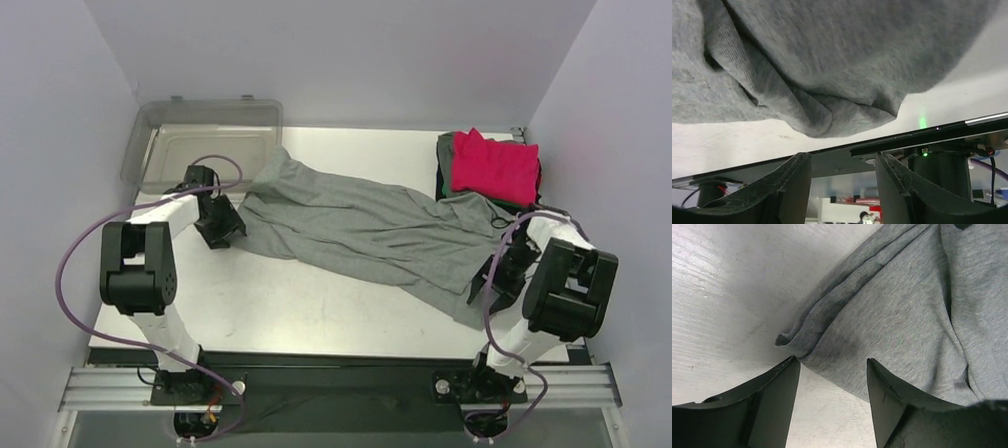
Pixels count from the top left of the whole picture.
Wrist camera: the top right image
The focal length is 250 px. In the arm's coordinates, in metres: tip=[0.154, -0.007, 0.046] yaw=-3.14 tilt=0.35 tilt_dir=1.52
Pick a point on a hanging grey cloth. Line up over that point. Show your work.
Hanging grey cloth: at (820, 47)
Spot straight below the gripper: (839, 136)
Offset right in the picture ≈ -0.007 m
Offset up in the picture ≈ 0.074 m
Picture right, in the arm's axes = (cos(yaw), sin(yaw)) = (cos(-3.14), sin(-3.14)) = (-1.000, -0.002)
Picture up, in the arm's axes = (-sin(yaw), cos(yaw)) = (0.002, -1.000)
Move = offset right × picture right + offset up × picture up = -0.007 × (-1.000, -0.002) + 0.074 × (0.002, -1.000) = (0.007, -0.074) m
Target = tip + move = (0.154, -0.007) + (0.007, -0.074) = (0.161, -0.081) m
Length of the move = √(0.007² + (-0.074)²) = 0.074 m
Lined up already (within 0.02 m)? 0.074 ≥ 0.02, so no
